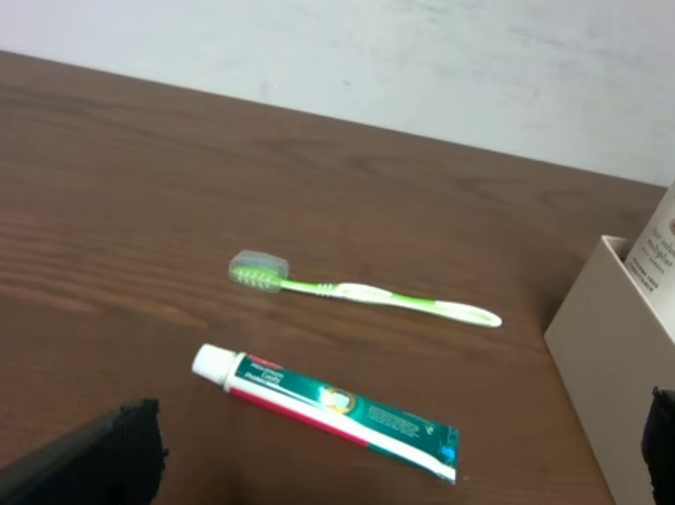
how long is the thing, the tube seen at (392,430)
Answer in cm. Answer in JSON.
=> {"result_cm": 14.4}
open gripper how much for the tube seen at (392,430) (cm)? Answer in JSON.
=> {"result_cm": 2.0}
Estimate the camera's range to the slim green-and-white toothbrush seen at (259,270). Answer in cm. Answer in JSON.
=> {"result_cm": 33.3}
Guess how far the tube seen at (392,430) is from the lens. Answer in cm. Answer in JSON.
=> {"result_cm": 25.8}
